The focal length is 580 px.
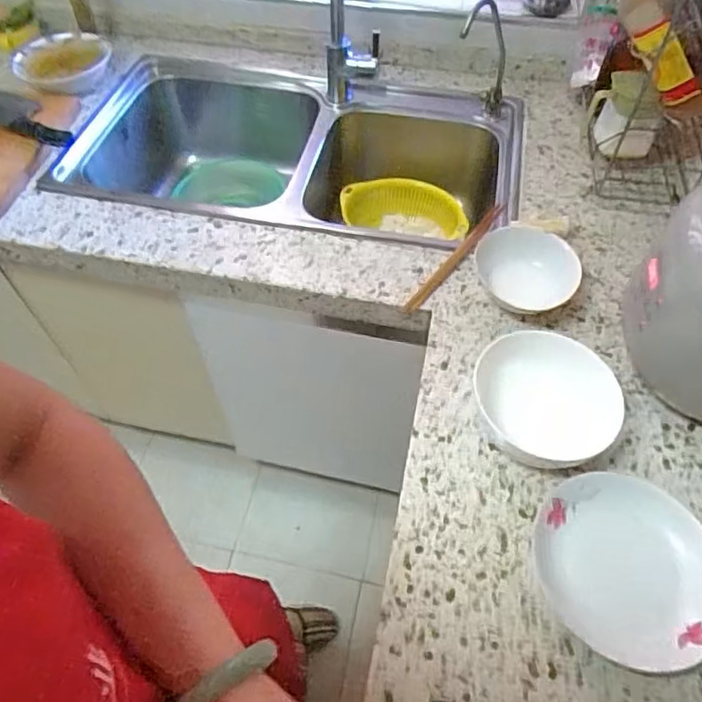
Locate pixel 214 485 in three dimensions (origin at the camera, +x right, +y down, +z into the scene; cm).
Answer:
(-32.9, 31.7, 143.3)

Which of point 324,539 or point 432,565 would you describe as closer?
point 432,565

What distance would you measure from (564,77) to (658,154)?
0.921 feet

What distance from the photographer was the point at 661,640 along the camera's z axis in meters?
0.543

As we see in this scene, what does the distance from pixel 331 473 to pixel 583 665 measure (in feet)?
2.608

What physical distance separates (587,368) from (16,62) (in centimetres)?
107.5

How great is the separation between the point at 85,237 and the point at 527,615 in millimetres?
738

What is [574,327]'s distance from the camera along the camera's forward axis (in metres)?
0.754

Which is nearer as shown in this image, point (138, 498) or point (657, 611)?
point (138, 498)

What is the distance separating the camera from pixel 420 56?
1.059 m

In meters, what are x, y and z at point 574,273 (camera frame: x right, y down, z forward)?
(0.277, -0.098, 0.720)

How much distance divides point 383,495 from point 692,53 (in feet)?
3.417

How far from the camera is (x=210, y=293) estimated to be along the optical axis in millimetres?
818

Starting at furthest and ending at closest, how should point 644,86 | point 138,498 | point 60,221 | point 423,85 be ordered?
point 423,85
point 60,221
point 644,86
point 138,498

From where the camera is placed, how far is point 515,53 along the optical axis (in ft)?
3.338

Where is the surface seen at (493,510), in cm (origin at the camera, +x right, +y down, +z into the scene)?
(14.6, 16.2, 61.9)

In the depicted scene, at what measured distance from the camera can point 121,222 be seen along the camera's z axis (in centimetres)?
85.0

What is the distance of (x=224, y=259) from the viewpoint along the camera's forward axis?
0.806m

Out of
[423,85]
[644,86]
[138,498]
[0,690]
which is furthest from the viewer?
[423,85]

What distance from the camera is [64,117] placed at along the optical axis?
994 mm

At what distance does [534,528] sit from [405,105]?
0.748 m

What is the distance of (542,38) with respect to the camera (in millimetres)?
991

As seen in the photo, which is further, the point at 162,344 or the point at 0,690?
the point at 162,344
